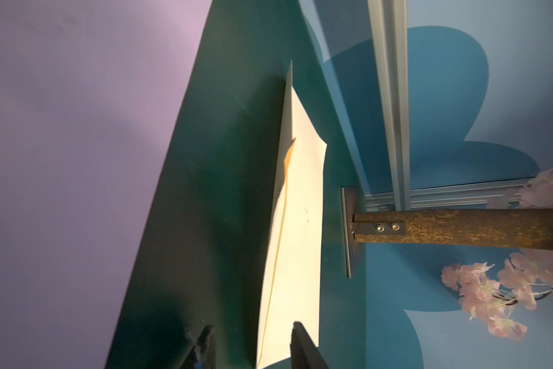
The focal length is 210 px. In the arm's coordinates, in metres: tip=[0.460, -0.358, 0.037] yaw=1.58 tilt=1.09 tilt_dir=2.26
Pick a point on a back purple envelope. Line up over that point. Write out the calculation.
Back purple envelope: at (53, 132)
Where the gripper would land: (215, 316)
Gap right in the picture: about -0.067 m
Gap up in the picture: about 0.067 m
Picture right, in the arm's axes = (cos(yaw), sin(yaw)) = (cos(1.58), sin(1.58)) = (-0.009, 1.000)
Picture up, in the arm's axes = (-sin(yaw), cos(yaw)) = (-1.000, -0.009)
Move = gap right * picture right + gap up * picture up = -0.067 * (-0.009, 1.000) + 0.067 * (-1.000, -0.009) = (-0.066, -0.068) m
Goal = tip + move = (0.460, -0.358) + (-0.066, -0.068) = (0.394, -0.426) m
Distance to move = sqrt((-0.066)^2 + (-0.068)^2) = 0.095 m
Lined up already (within 0.02 m)? 0.095 >= 0.02, so no
